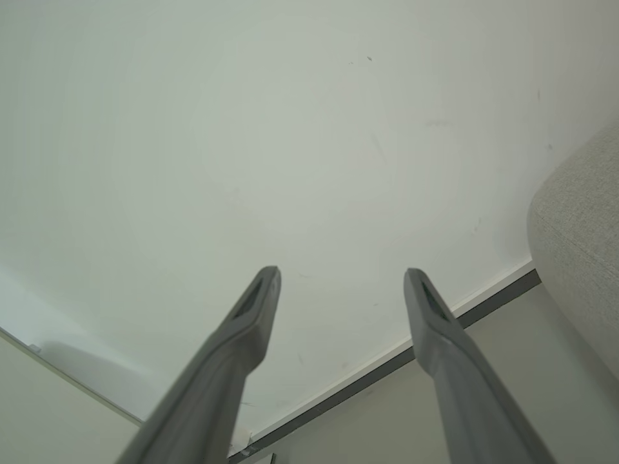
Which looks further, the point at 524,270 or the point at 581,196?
the point at 524,270

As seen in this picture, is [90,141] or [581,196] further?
[90,141]

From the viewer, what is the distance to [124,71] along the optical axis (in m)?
0.635

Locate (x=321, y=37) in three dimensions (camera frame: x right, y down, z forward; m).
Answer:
(0.020, -0.331, 0.554)

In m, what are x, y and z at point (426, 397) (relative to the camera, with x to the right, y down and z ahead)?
(0.271, 0.388, 0.680)

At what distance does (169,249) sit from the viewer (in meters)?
0.778

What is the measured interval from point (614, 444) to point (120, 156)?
100.1 cm

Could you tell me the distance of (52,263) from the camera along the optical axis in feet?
2.810

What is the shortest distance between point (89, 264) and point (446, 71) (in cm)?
91.8

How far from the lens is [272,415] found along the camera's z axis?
0.979 meters

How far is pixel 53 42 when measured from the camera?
0.634 metres

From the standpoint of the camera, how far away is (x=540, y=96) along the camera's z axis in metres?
0.520

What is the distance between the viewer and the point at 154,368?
0.966m

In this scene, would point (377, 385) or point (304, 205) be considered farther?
point (377, 385)

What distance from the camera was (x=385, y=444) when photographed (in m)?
0.674

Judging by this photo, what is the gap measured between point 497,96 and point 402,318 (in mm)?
516

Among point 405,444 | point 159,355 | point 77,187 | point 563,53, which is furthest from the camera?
point 159,355

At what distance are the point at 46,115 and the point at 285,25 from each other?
1.727ft

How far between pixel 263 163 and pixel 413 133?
0.299m

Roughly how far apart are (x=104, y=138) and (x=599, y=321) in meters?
0.859

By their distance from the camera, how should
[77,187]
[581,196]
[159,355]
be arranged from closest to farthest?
[581,196] → [77,187] → [159,355]

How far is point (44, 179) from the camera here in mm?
757

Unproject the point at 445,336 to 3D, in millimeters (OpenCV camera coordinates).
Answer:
(34, 26, 73)
